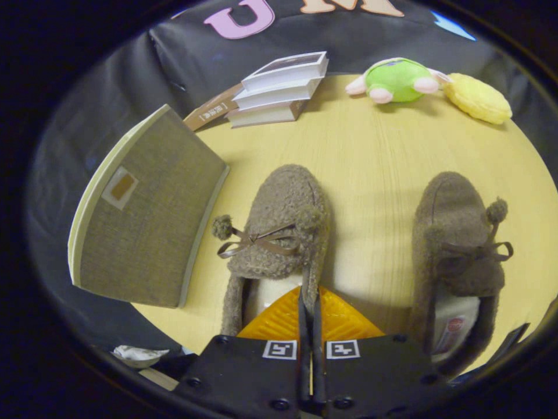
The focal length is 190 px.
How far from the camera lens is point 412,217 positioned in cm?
17.8

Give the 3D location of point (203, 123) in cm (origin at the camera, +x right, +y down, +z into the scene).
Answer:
(-21.4, -26.1, 43.8)

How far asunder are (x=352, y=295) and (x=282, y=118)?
0.356 meters

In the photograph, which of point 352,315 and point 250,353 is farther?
point 352,315

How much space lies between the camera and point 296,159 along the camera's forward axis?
0.285m

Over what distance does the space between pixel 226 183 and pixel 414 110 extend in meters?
0.384

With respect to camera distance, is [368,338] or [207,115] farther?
[207,115]

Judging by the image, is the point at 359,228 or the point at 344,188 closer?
the point at 359,228

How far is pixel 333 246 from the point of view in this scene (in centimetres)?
19.9

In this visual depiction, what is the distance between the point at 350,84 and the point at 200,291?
0.516 metres

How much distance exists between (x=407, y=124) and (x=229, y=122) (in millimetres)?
402

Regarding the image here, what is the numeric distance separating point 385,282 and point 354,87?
415mm

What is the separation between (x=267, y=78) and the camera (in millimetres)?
301

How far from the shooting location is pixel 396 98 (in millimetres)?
245

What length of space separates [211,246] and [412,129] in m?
0.380

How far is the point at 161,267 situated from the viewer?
0.678ft

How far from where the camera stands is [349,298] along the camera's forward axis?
0.163 m

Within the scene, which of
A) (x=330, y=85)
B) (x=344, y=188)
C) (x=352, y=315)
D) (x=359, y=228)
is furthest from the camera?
(x=330, y=85)

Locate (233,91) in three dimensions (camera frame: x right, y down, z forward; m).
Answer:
(-0.133, -0.344, 0.389)

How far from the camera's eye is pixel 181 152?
8.89 inches

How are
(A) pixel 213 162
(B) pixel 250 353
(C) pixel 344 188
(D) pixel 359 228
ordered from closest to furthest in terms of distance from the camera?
(B) pixel 250 353 → (D) pixel 359 228 → (C) pixel 344 188 → (A) pixel 213 162

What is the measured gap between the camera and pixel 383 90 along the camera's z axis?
0.769 feet

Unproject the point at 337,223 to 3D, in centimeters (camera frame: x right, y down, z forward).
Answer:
(6.7, 1.8, 21.1)
